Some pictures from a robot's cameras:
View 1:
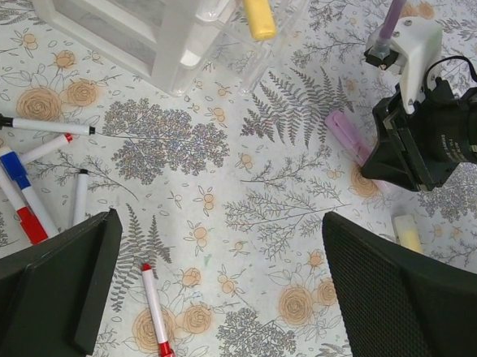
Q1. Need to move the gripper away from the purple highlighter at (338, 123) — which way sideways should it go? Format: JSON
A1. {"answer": "left"}

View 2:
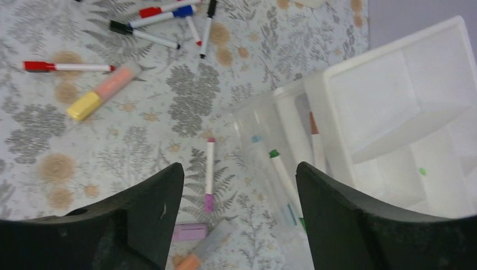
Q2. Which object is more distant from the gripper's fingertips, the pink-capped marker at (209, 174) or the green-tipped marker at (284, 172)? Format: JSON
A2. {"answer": "pink-capped marker"}

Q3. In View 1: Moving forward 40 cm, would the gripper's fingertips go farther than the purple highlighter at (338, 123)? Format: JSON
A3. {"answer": true}

